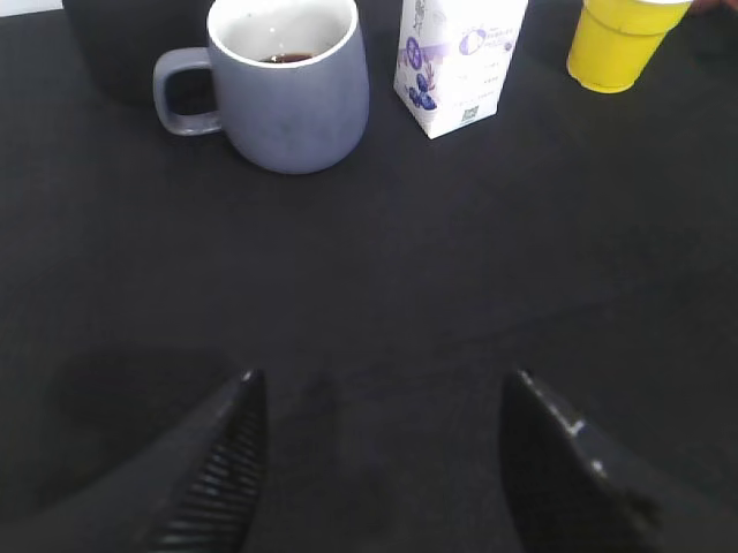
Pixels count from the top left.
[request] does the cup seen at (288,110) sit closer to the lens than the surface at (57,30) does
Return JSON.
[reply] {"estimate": true}
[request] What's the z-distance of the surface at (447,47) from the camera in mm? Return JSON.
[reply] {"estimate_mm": 304}
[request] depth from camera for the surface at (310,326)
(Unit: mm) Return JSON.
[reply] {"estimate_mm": 290}
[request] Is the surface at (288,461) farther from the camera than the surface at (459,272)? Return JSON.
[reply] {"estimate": false}
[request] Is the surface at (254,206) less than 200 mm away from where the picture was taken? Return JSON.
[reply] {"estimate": false}
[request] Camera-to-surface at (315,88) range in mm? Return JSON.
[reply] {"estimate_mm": 287}
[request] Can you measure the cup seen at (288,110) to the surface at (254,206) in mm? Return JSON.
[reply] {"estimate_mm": 63}
